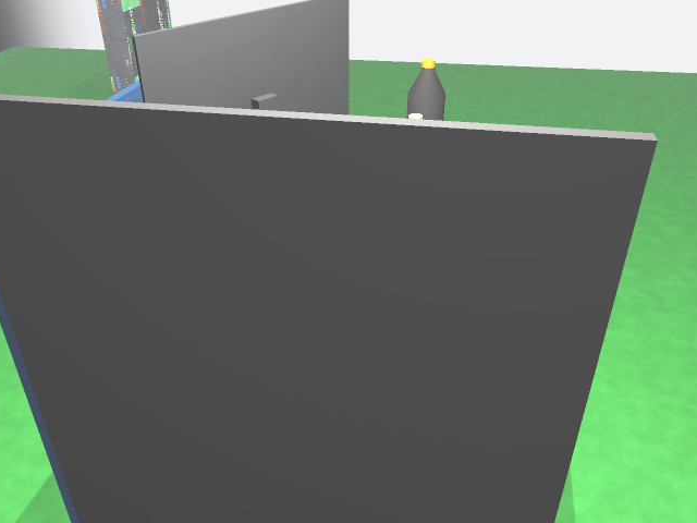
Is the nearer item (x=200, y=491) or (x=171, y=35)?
(x=200, y=491)

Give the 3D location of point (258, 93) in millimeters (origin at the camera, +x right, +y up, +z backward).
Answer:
(-193, 360, -1363)

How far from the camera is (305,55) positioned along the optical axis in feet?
4.663

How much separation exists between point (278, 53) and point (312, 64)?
0.107m

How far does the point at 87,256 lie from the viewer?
0.856 meters

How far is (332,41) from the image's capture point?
146.7 centimetres

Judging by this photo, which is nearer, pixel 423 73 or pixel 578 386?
pixel 578 386

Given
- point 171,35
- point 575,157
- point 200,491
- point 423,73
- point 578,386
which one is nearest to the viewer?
point 575,157

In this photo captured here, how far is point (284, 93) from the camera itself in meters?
1.418

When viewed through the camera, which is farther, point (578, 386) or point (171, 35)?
point (171, 35)

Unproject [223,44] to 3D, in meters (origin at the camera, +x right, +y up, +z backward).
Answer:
(-0.247, 0.429, -1.254)

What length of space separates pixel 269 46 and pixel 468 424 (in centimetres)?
88.1

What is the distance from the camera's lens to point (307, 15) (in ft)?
4.542

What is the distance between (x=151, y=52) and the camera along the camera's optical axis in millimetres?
1147

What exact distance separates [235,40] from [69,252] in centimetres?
61.5

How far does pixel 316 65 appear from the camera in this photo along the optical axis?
1.457 metres

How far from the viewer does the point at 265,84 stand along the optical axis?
4.487 ft

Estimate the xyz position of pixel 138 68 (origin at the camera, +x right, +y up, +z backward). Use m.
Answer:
(-0.380, 0.350, -1.142)

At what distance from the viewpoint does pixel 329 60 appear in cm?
148.1

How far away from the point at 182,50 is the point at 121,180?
0.509m

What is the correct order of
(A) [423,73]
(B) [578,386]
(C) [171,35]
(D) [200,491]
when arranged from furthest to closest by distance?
(A) [423,73] → (C) [171,35] → (D) [200,491] → (B) [578,386]

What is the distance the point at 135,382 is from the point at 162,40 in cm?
61.9

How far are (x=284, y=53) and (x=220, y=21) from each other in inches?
7.28
